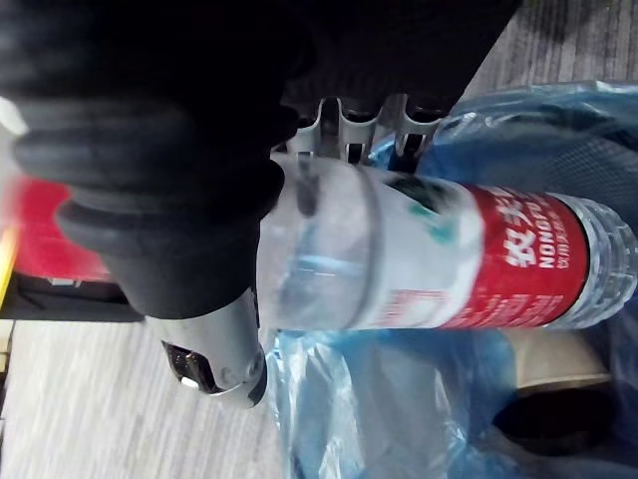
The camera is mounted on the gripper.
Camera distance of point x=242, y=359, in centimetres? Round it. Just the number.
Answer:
8
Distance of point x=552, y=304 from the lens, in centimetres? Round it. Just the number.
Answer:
11
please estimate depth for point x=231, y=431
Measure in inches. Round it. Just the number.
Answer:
24
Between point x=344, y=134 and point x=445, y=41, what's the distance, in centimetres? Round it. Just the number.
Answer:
8
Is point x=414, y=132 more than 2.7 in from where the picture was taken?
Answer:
Yes.
